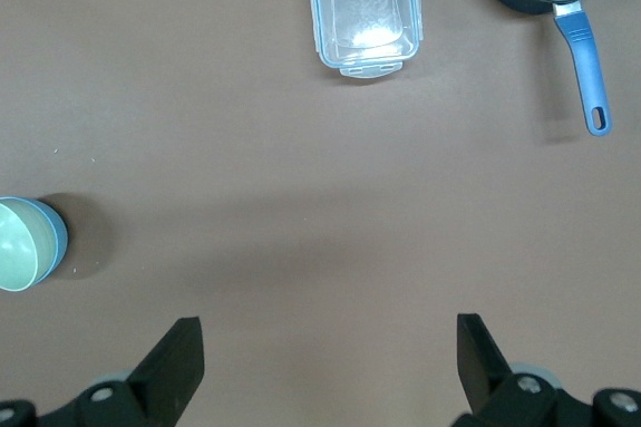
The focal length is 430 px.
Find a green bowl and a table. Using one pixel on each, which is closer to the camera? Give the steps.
Green bowl: pixel (17, 244), depth ≈ 58.9 cm
Table: pixel (330, 349), depth ≈ 66.4 cm
Compare the depths: 58.9 < 66.4
Answer: green bowl
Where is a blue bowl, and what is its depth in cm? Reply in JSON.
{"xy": [57, 236], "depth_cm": 61.8}
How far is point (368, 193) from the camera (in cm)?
64.4
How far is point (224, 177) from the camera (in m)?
0.65
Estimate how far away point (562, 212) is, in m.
0.64
